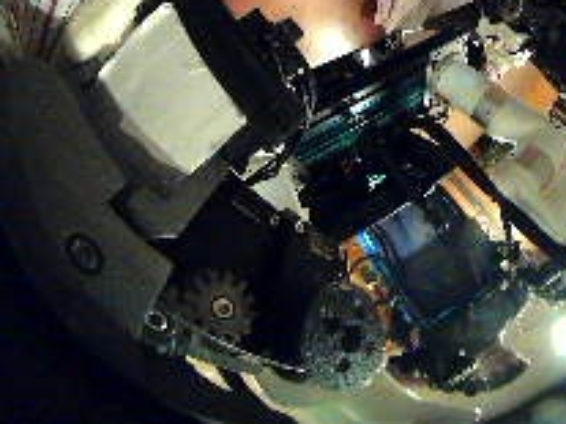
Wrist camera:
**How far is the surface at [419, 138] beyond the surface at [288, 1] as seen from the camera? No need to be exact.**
0.33 metres

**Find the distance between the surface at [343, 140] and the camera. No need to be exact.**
0.41 metres

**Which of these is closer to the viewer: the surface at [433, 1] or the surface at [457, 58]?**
The surface at [433, 1]

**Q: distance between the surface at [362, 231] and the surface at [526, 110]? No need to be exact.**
0.38 metres

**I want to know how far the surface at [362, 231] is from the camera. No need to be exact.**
0.42 metres

